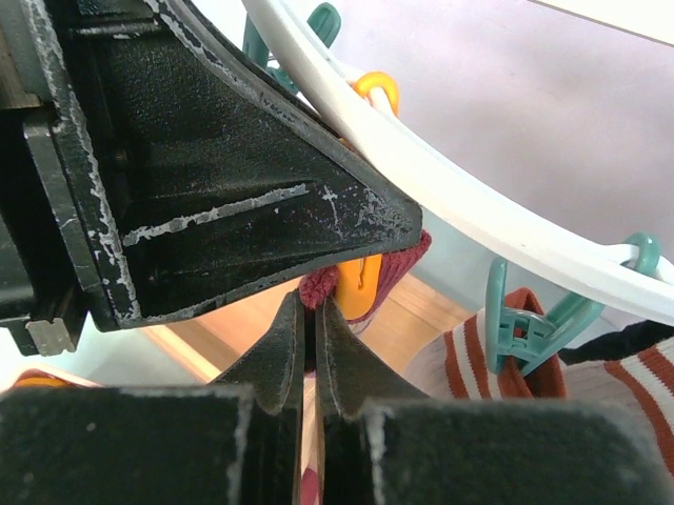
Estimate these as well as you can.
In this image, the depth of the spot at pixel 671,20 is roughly 13.5 centimetres.
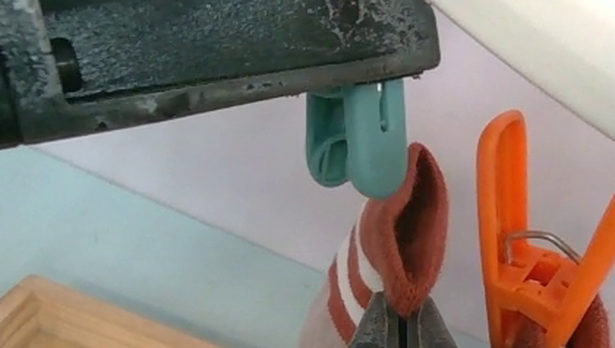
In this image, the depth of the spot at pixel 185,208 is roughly 69.7 centimetres.
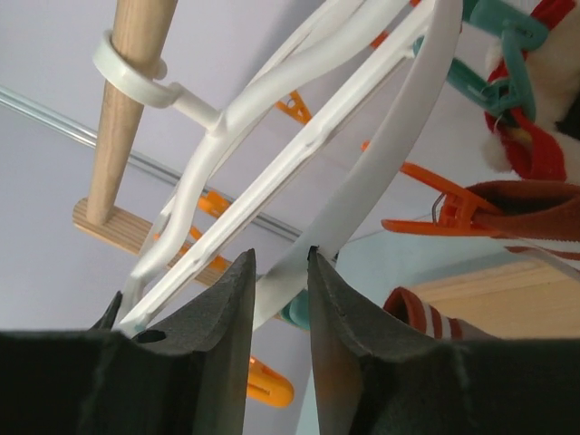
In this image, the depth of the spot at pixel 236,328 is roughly 8.5 centimetres.
